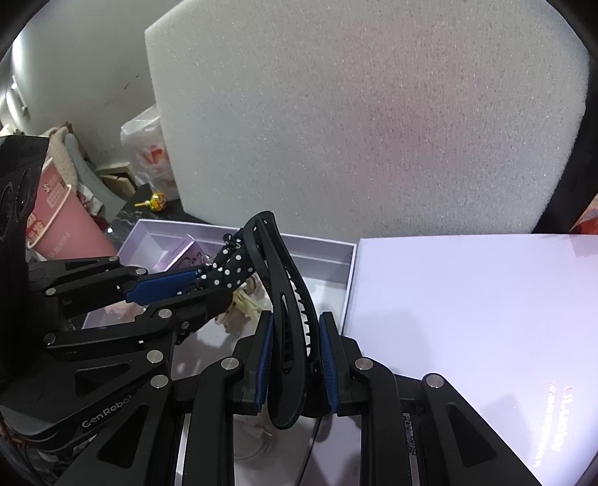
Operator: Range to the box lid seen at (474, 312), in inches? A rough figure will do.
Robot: About 3 in.
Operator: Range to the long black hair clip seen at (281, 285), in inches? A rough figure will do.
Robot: About 5 in.
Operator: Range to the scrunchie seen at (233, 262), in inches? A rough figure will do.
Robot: About 6 in.
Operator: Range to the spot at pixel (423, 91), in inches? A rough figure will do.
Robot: About 3 in.
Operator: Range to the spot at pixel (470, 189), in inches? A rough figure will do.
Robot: About 4 in.
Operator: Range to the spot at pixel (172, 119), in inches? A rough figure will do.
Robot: About 7 in.
